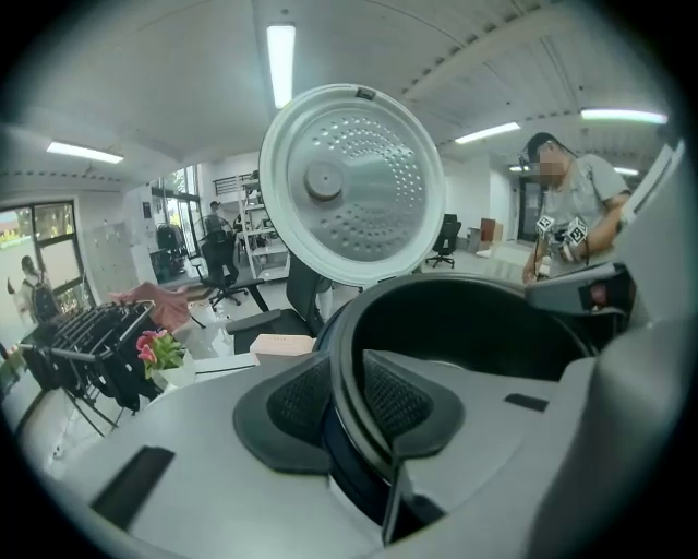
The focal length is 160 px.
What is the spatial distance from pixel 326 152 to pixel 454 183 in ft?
17.93

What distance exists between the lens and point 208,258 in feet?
6.03

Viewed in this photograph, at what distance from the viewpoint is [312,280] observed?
83.1cm

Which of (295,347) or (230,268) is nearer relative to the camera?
(295,347)

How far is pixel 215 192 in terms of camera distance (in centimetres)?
288.5

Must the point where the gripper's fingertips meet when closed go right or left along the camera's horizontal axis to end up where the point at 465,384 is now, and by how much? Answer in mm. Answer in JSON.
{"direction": "right", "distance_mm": 45}

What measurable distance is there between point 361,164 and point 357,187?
0.103 feet

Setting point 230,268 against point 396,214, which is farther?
point 230,268

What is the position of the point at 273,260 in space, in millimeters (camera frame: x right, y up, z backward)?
(-1577, 293, -3360)

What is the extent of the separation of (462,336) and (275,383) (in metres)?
0.21

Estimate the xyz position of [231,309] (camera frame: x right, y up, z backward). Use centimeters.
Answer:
(-165.4, -51.4, -206.5)

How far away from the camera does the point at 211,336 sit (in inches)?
59.85

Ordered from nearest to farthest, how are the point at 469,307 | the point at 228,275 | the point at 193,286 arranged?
the point at 469,307 → the point at 228,275 → the point at 193,286

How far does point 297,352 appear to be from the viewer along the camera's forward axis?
0.986 feet

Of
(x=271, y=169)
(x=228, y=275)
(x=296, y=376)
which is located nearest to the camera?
(x=296, y=376)

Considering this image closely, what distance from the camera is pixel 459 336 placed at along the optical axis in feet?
0.56

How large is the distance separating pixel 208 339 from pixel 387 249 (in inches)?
86.35

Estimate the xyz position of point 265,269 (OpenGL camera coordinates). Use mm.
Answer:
(-1698, 102, -3248)

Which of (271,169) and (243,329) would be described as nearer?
(271,169)

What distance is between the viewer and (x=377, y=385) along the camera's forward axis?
0.293 feet

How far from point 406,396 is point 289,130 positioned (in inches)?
9.41

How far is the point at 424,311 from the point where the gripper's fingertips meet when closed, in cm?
10.4

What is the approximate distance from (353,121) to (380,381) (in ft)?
0.88

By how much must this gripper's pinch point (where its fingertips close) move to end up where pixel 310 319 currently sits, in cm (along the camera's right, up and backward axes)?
(-21.7, -21.0, -81.0)

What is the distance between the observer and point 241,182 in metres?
2.29

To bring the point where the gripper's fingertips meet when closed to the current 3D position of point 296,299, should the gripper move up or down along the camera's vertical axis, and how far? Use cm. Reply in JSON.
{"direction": "down", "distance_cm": 11.7}

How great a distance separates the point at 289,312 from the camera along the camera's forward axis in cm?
112.7
